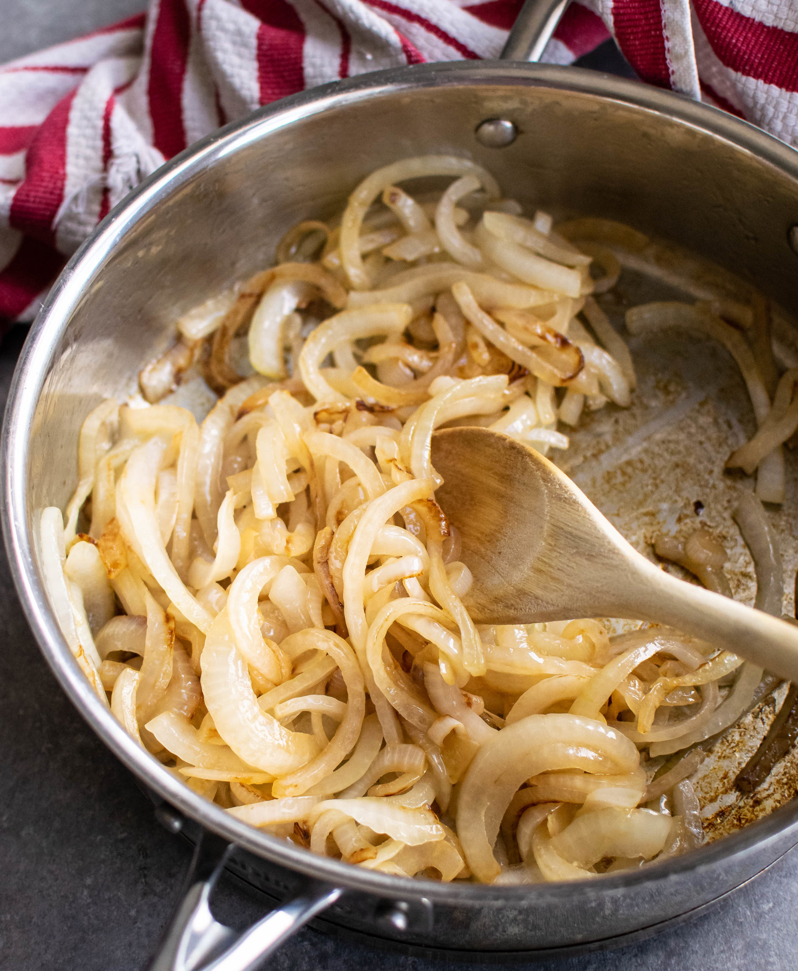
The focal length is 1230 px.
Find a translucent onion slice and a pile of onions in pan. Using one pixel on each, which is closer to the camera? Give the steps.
Translucent onion slice: pixel (444, 283), depth ≈ 45.7 cm
Pile of onions in pan: pixel (361, 564), depth ≈ 37.7 cm
Comparison: 37.7 < 45.7
Closer: pile of onions in pan
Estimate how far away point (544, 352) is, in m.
0.443
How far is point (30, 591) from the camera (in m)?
0.351
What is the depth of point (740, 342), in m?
0.462
